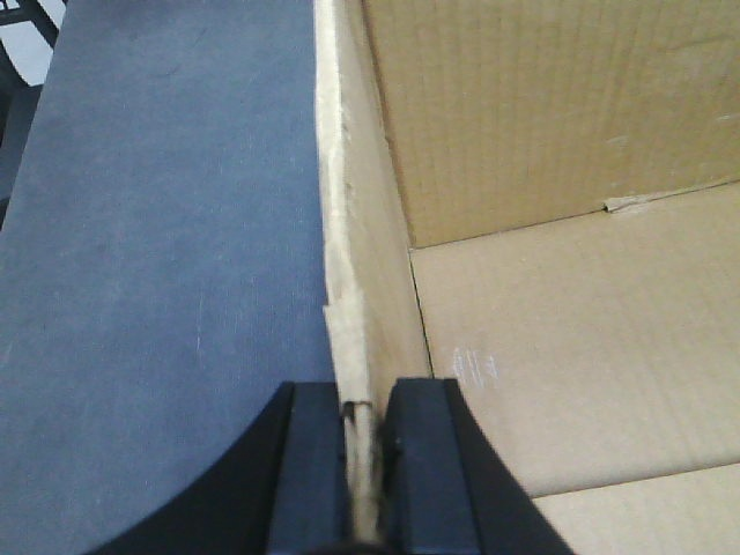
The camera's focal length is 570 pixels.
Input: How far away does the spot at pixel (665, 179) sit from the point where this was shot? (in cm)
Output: 31.7
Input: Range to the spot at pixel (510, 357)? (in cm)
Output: 29.4
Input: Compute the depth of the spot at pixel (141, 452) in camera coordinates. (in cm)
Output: 43.6
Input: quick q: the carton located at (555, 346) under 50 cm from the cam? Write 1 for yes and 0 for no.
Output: 1
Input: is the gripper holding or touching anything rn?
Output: The dark gripper fingers are on either side of the cardboard wall, apparently gripping it.
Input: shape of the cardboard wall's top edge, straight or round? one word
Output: Straight
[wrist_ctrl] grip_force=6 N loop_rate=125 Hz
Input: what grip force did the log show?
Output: The log shows a grip force of 6 N.
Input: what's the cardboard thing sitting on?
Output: It's sitting on a dark blue-grey surface.
